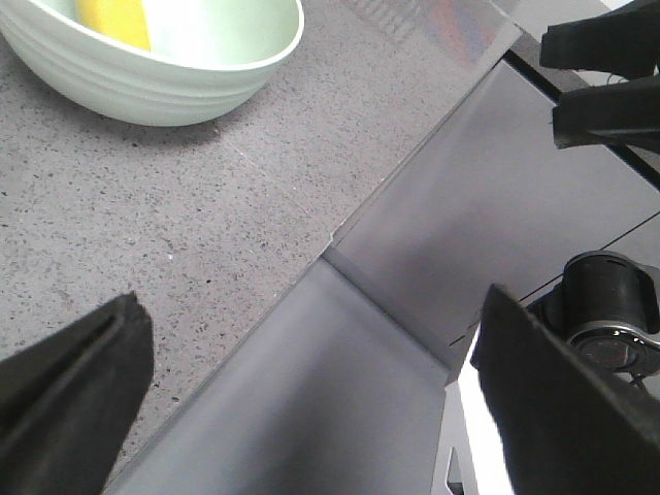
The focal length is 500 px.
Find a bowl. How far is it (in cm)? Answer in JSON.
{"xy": [156, 71], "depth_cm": 26.0}
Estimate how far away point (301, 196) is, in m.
0.384
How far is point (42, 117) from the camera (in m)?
0.317
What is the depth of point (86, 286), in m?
0.271
